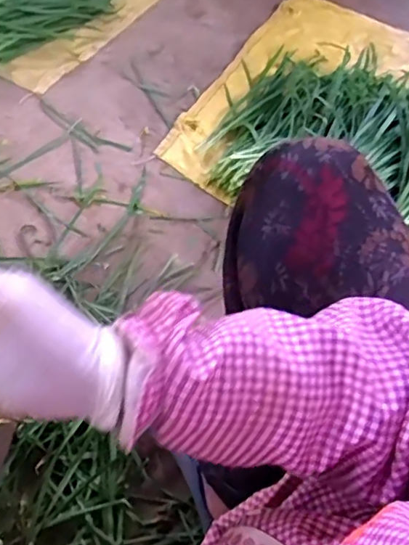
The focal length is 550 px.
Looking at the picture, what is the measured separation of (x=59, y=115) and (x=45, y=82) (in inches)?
2.90

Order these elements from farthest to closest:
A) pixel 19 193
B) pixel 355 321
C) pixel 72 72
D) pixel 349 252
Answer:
pixel 72 72 → pixel 19 193 → pixel 349 252 → pixel 355 321

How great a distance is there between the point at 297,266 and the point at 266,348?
151mm

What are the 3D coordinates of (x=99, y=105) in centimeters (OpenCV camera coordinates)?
(-19.0, -29.9, 95.3)

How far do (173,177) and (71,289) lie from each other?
27.5 cm

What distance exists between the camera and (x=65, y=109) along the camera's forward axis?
0.94 metres

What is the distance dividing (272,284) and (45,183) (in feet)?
1.76

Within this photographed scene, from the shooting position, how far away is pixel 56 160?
2.913 ft

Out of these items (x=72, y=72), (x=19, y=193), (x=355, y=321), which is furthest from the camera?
(x=72, y=72)

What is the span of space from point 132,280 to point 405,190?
42.2 cm

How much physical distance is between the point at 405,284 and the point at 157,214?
1.650ft

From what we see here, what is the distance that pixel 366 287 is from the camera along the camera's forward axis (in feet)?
1.47

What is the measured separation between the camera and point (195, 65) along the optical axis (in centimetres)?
103.2

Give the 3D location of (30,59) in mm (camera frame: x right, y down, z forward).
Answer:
(-318, -390, 955)

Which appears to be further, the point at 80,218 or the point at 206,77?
the point at 206,77

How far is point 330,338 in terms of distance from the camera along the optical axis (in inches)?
12.96

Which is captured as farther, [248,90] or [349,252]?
[248,90]

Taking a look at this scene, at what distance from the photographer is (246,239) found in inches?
18.84

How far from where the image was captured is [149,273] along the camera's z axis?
83.0 centimetres

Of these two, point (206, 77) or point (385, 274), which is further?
point (206, 77)

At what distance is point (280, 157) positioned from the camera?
46.6 centimetres

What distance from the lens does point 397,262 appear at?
0.45 meters

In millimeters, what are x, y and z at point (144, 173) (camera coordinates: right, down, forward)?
(-104, -166, 907)
